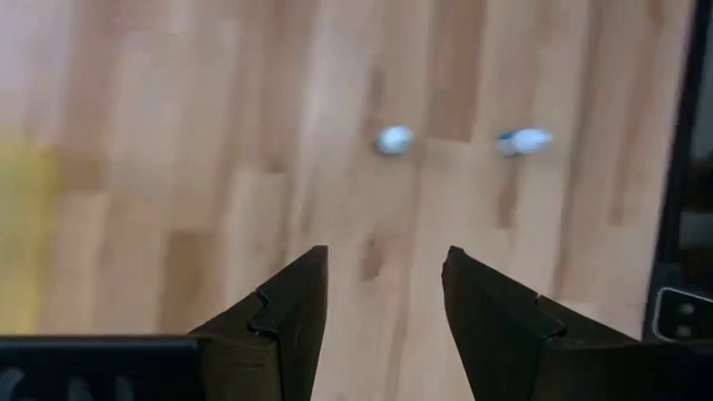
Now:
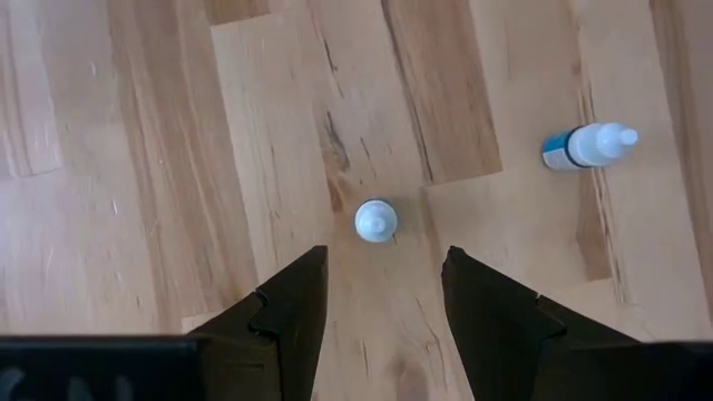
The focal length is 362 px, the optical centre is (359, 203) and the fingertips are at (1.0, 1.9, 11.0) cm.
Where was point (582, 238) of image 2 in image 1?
[501, 200]
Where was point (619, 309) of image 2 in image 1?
[511, 251]
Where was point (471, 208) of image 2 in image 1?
[446, 160]
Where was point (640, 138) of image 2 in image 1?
[553, 139]
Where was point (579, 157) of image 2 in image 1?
[516, 145]
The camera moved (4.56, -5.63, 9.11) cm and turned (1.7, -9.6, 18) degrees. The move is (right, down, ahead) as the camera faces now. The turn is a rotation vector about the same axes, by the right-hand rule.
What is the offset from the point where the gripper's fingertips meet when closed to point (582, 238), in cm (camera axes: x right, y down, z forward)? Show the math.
Match in image 1: (501, 200)
Lens distortion: small
With the camera's turn undone = (501, 200) rotated by (-1.7, 9.6, -18) degrees = (568, 153)
Disparity in y = 153 - 238 = -85 px
Pixels from centre = 153 - 203 = -50 px
Depth = (focal length · move down - pixels from centre · move ahead) / disparity = (362 · (-5.63) - (-50) · 9.11) / (-85) = (-2038.06 - (-455.5)) / (-85) = -1582.56 / (-85) = 18.6 cm
Right of the camera = (x - centre x) · depth / focal length = (582 - 359) · 18.6 / 362 = 11.5 cm
Down from the camera = (y - centre y) · depth / focal length = (238 - 203) · 18.6 / 362 = 1.8 cm
From the fingertips = (right, down, depth) - fingertips = (11.5, 1.8, 18.6) - (1.0, 1.9, 11.0) = (10.5, -0.1, 7.6) cm
Between the fingers? no
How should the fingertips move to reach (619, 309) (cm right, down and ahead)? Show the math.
Match in image 1: (511, 251)
Lens distortion: small
With the camera's turn undone = (511, 251) rotated by (-1.7, 9.6, -18) degrees = (598, 203)
Disparity in y = 203 - 309 = -106 px
Pixels from centre = 203 - 203 = 0 px
Depth = (focal length · move down - pixels from centre · move ahead) / disparity = (362 · (-5.63) - 0 · 9.11) / (-106) = (-2038.06 - 0) / (-106) = -2038.06 / (-106) = 19.2 cm
Right of the camera ≈ 14.0 cm
Down from the camera ≈ 5.7 cm
From the fingertips = (right, down, depth) - fingertips = (14.0, 5.7, 19.2) - (1.0, 1.9, 11.0) = (13.0, 3.8, 8.2) cm
Between the fingers? no
